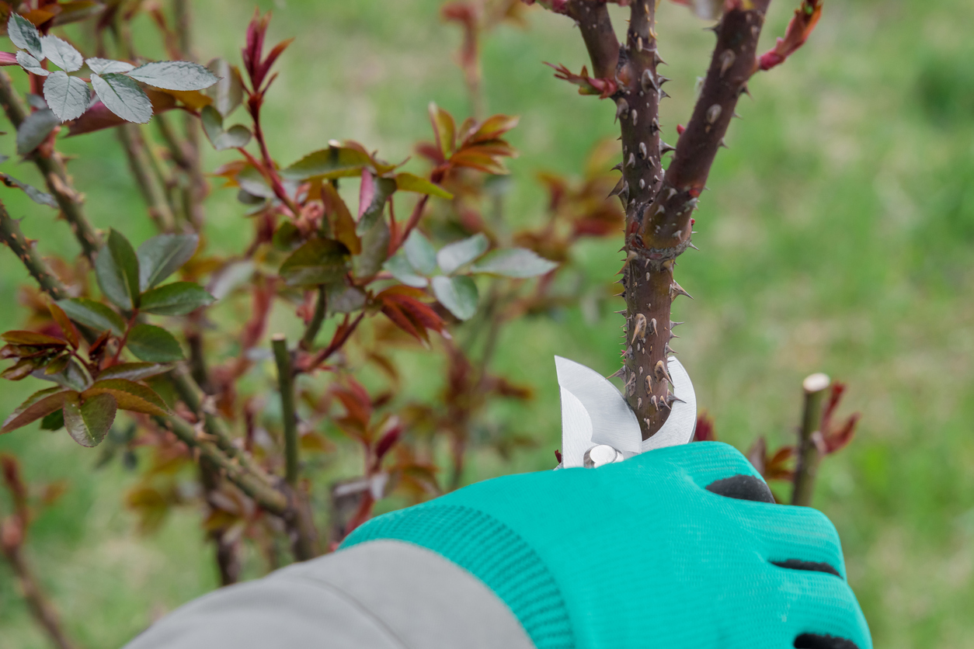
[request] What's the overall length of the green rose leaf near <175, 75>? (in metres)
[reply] approx. 0.031 metres
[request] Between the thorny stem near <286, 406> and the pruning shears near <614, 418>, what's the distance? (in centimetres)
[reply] approx. 15.9 centimetres
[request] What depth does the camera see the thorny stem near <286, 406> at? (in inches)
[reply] approx. 18.9 inches
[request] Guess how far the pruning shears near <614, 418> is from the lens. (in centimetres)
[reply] approx. 41.4 centimetres
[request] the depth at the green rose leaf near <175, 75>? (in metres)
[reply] approx. 0.347 metres
